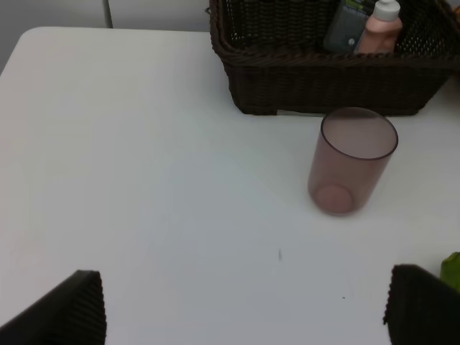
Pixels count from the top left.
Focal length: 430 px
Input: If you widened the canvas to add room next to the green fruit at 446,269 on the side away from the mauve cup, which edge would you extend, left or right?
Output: Right
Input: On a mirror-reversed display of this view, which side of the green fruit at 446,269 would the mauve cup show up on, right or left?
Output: Right
